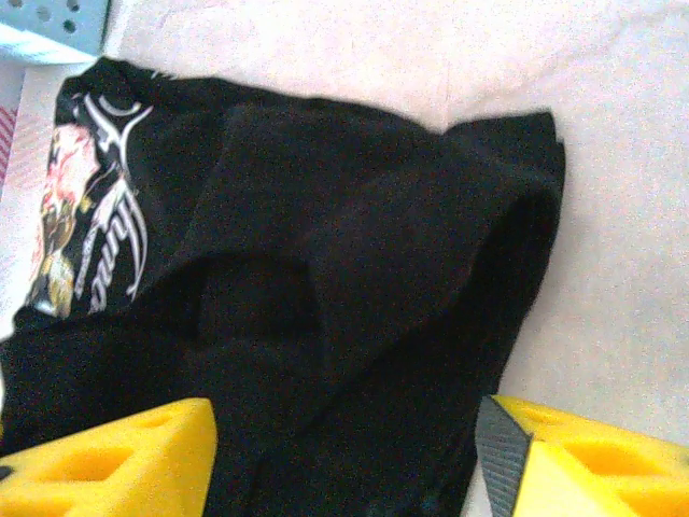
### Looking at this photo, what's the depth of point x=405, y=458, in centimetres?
13cm

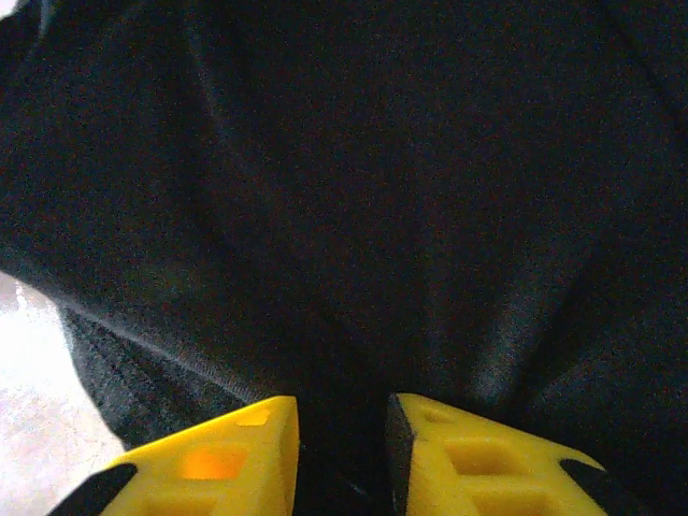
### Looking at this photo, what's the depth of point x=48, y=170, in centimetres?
15cm

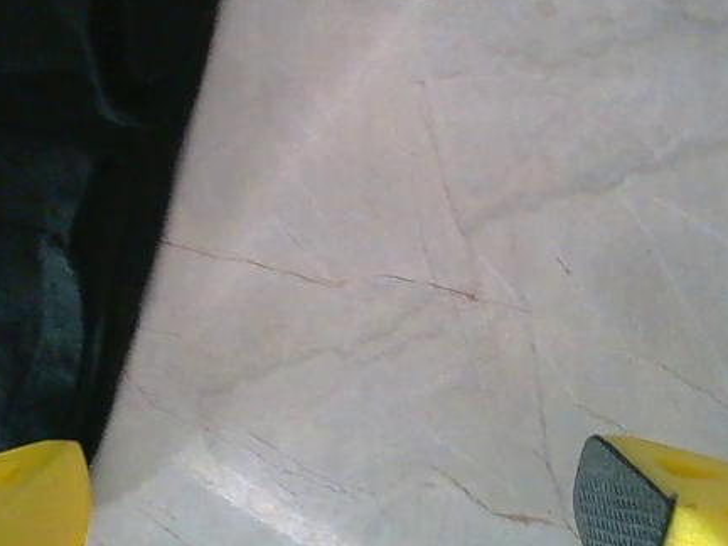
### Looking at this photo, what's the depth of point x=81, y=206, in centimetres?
20cm

